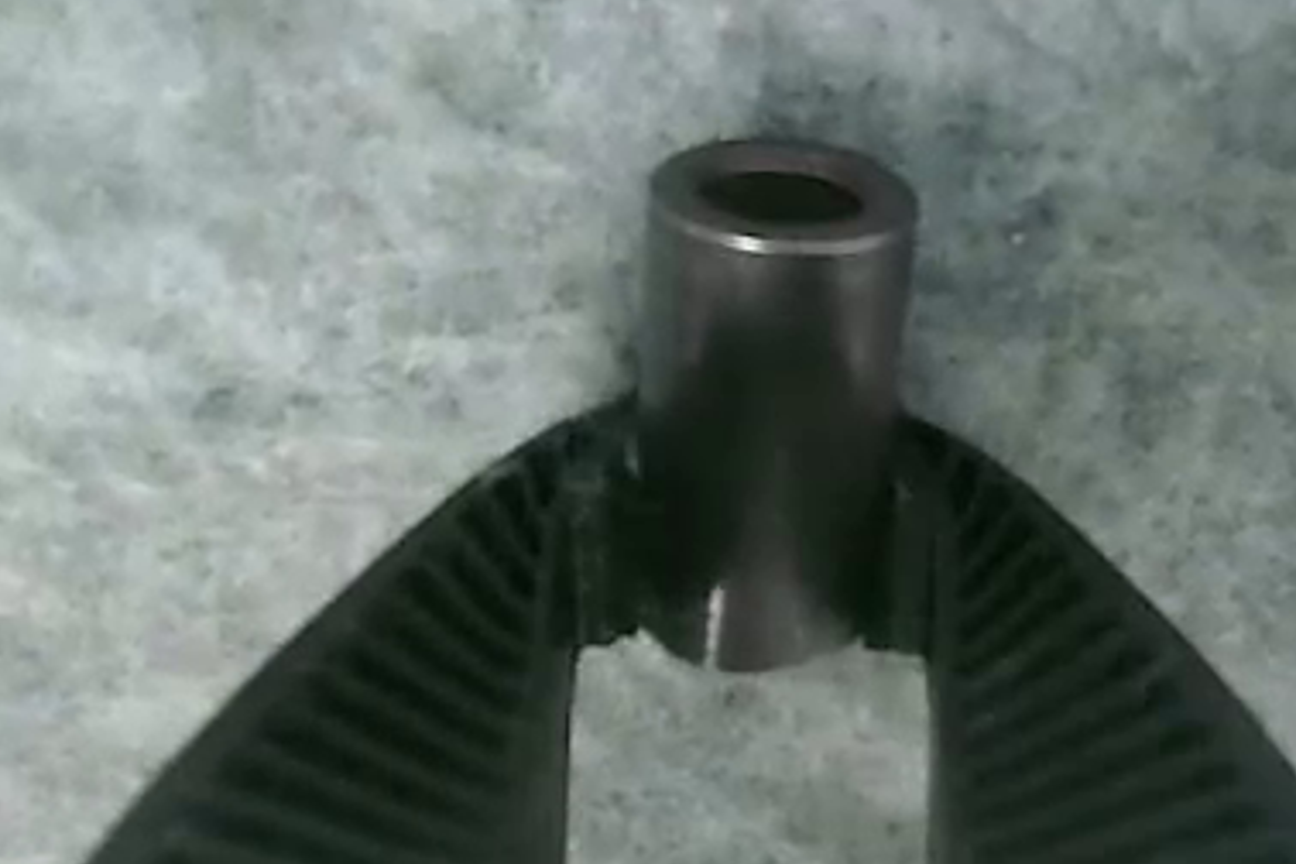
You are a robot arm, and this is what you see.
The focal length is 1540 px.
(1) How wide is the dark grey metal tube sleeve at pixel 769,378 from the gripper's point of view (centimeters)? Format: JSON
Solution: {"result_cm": 1.8}
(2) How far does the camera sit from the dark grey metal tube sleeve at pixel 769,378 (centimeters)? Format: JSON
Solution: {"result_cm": 10.3}
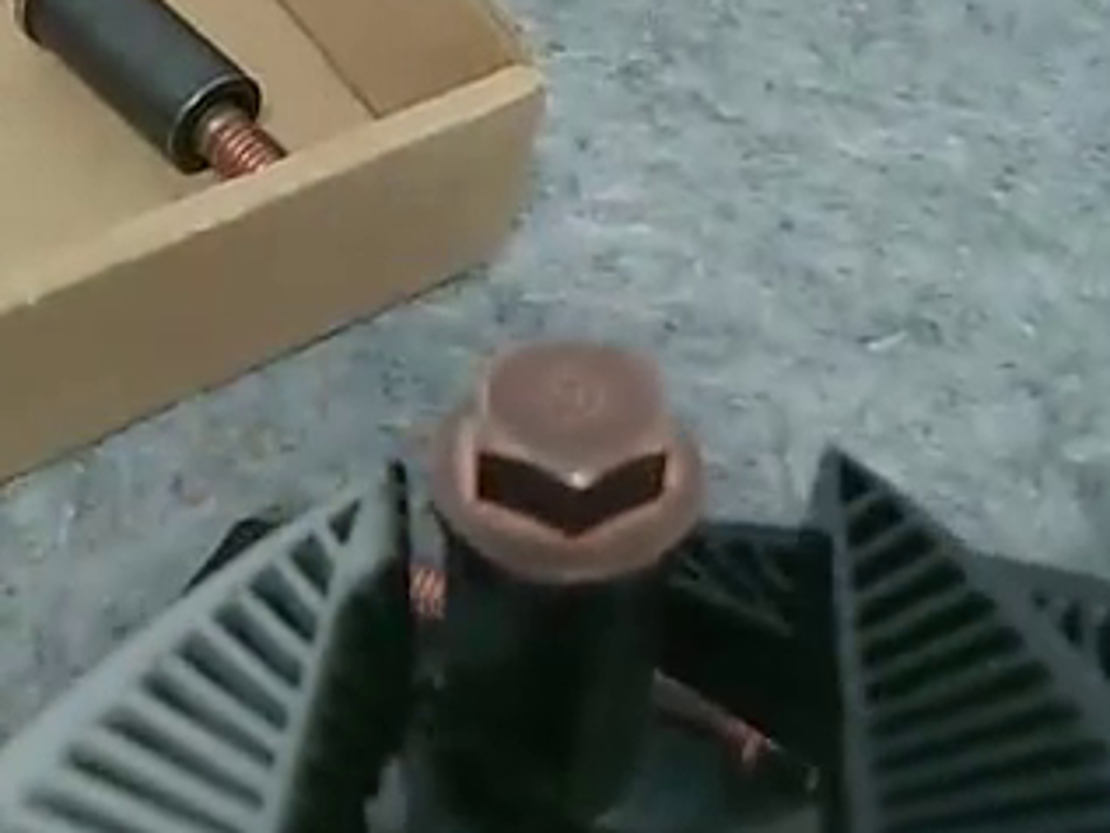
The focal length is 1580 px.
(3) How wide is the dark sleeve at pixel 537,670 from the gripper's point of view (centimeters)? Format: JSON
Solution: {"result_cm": 1.6}
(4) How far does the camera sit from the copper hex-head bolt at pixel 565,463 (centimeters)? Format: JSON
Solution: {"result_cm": 10.7}
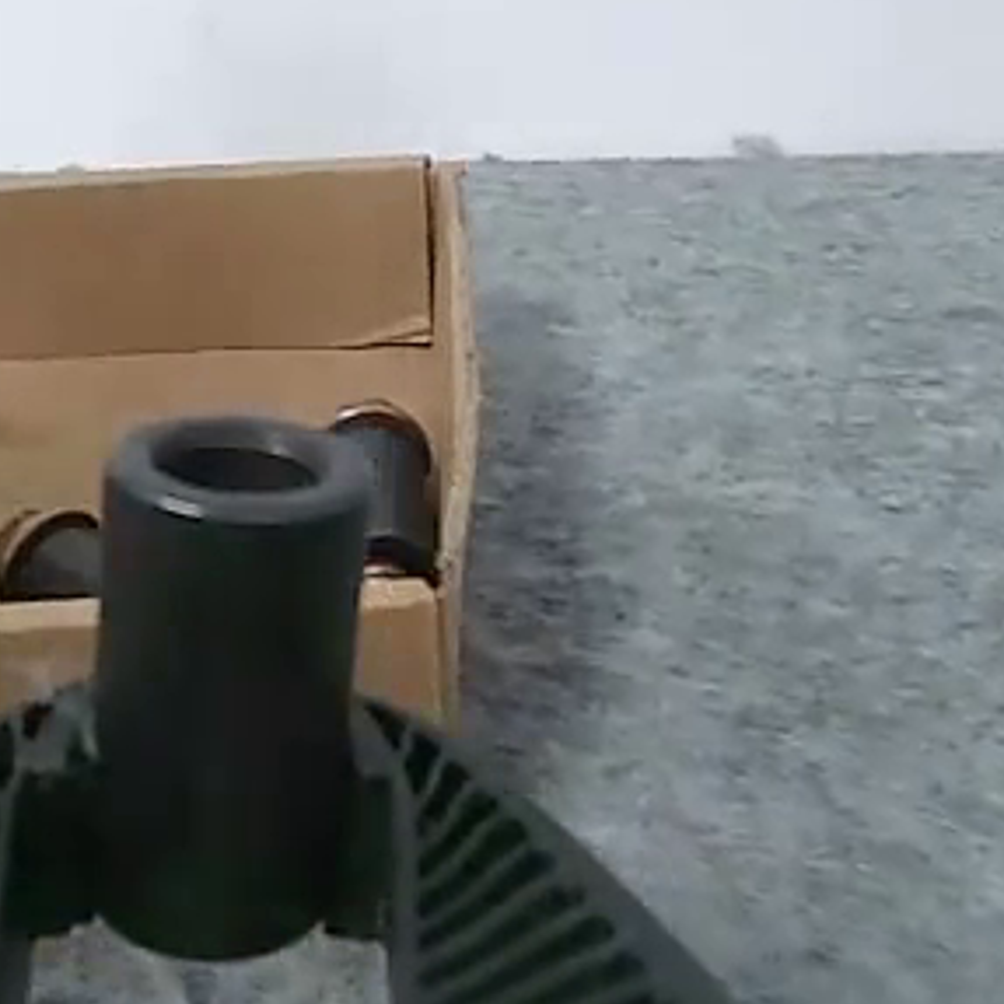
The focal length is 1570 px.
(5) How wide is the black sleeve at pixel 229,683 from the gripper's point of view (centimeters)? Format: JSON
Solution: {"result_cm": 1.8}
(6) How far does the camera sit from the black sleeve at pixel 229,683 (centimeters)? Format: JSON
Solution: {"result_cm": 10.4}
